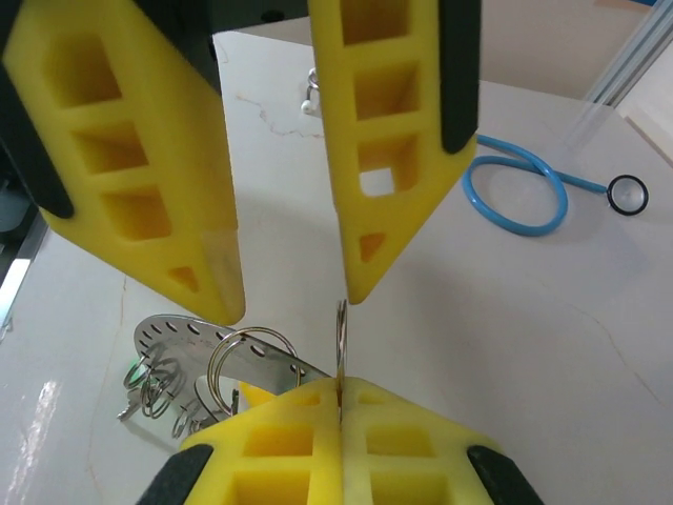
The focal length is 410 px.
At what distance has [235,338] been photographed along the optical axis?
130 millimetres

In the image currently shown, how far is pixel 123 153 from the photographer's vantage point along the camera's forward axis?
0.246 ft

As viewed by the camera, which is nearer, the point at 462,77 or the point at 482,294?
the point at 462,77

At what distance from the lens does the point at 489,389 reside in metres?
0.268

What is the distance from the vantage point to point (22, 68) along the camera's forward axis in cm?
6.1

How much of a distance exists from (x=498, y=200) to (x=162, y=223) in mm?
385

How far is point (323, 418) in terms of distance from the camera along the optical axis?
0.236 feet

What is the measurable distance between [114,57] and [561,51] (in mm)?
740

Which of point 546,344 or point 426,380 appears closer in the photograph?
point 426,380

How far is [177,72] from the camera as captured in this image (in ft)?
0.257

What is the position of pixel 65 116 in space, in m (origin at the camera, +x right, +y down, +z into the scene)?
(-0.042, -0.021, 0.064)

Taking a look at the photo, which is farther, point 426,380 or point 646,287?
point 646,287

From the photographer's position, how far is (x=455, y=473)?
0.187ft

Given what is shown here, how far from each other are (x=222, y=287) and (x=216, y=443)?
2.9 cm

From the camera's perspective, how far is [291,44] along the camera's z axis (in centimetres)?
52.0

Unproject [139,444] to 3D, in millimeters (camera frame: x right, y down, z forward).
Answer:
(-95, 94, 200)
